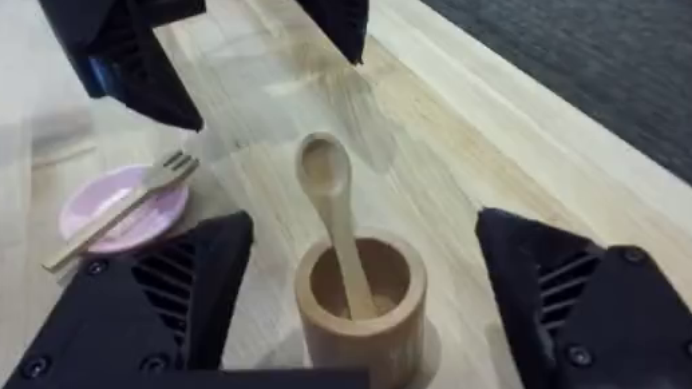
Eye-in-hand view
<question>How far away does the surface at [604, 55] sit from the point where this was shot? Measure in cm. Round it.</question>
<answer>216 cm or so.</answer>
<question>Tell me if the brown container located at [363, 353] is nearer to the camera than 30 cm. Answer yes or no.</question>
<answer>yes</answer>
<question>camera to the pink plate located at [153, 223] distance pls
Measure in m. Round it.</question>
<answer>Depth: 0.31 m.</answer>
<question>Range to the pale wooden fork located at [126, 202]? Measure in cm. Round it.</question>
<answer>It's roughly 31 cm from the lens.</answer>
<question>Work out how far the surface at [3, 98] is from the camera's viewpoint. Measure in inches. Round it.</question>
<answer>Close to 18 in.</answer>
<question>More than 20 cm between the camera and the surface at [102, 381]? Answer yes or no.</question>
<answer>no</answer>
